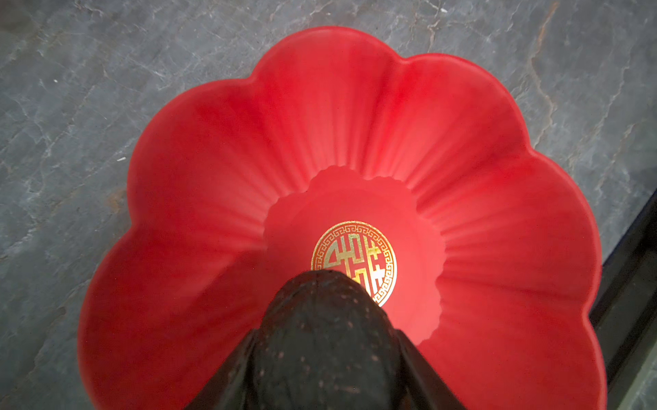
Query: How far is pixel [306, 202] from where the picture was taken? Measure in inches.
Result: Approximately 6.4 inches.
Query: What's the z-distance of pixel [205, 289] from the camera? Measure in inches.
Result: Approximately 5.2 inches.
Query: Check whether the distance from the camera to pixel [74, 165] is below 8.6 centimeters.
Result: No.
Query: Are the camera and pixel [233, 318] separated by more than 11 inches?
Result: No.
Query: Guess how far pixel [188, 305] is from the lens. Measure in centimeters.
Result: Approximately 12.5 centimeters.
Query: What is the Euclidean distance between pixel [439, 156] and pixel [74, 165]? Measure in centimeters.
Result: Approximately 24.7 centimeters.
